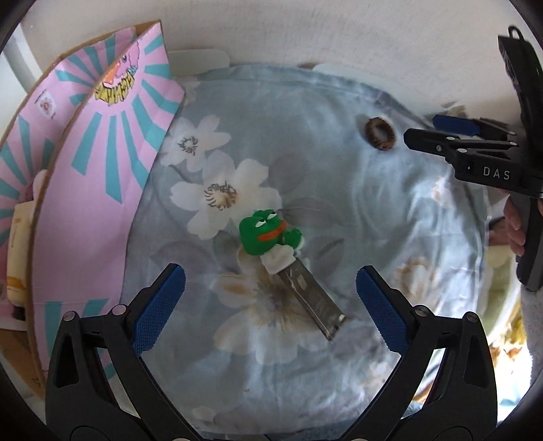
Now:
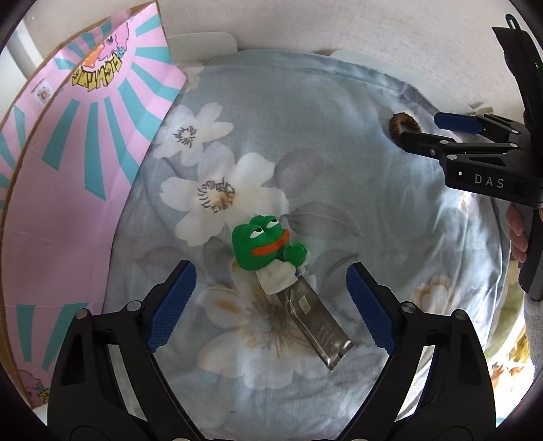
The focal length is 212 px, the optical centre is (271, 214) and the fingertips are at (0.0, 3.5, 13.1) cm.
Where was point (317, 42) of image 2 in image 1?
[300, 57]
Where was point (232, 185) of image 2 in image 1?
[234, 187]
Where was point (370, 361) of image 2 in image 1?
[363, 334]
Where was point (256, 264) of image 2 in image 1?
[261, 248]
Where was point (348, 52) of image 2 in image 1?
[328, 65]
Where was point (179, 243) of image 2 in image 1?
[191, 238]
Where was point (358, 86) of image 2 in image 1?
[337, 95]
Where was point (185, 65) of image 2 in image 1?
[181, 79]
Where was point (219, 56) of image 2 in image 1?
[212, 71]
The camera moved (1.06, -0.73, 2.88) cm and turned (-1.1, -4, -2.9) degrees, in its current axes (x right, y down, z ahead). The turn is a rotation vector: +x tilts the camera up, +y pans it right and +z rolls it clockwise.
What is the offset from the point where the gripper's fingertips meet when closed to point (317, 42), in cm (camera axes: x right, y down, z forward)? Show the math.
Same point in image 1: (300, 57)
Lens distortion: too large to triangulate
Depth ≈ 15.2 cm
Right of the camera ≈ 4.4 cm
Down from the camera ≈ -16.8 cm
Offset = (right, down, depth) - fingertips = (4.4, -16.8, 15.2) - (0.0, 3.5, 13.1) = (4.4, -20.3, 2.1) cm
If I closed now, would that point be between the fingertips? no
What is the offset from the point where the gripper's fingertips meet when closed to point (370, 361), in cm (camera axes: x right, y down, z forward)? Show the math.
Same point in image 1: (363, 334)
Lens distortion: too large to triangulate
Depth ≈ 12.2 cm
Right of the camera ≈ 7.7 cm
Down from the camera ≈ 11.5 cm
Offset = (right, down, depth) - fingertips = (7.7, 11.5, 12.2) - (0.0, 3.5, 13.1) = (7.7, 8.0, -0.9) cm
If I closed now, would that point be between the fingertips? no
